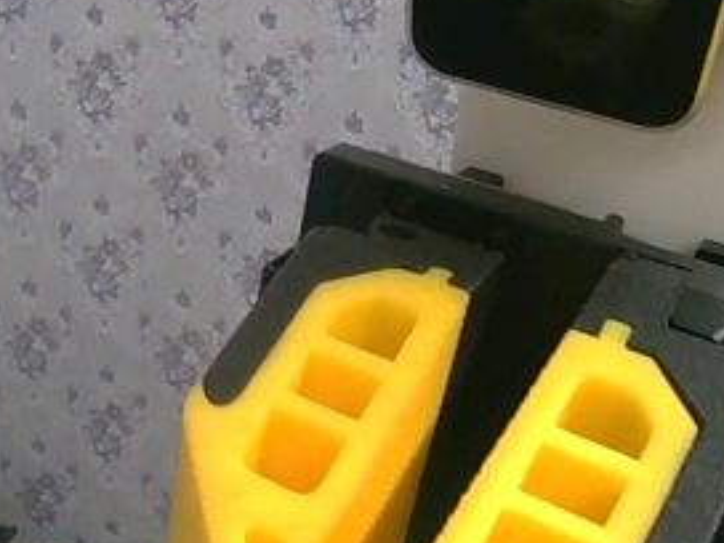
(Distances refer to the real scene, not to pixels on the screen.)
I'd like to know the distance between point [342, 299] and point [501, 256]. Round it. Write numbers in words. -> Three centimetres.
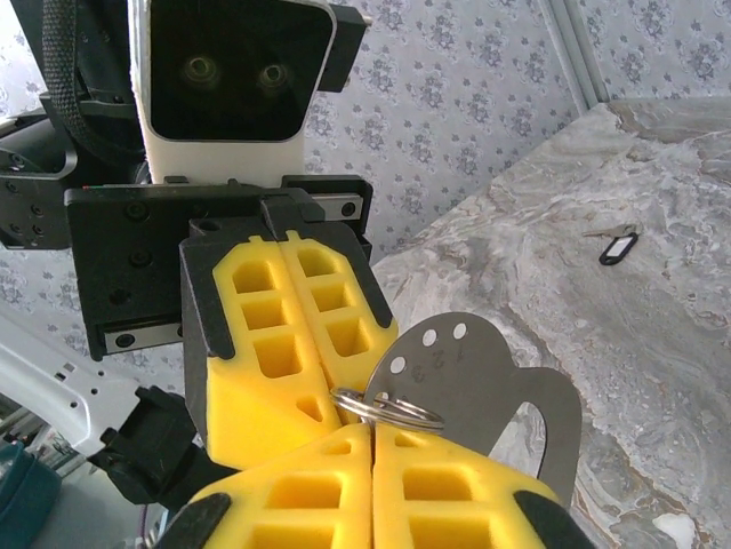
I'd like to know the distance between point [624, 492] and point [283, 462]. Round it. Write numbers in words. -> Twenty-nine centimetres.
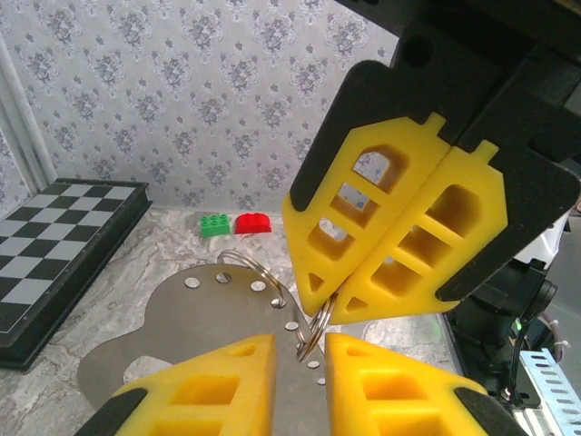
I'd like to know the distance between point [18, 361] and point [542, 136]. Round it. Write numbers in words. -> Fifty-one centimetres.
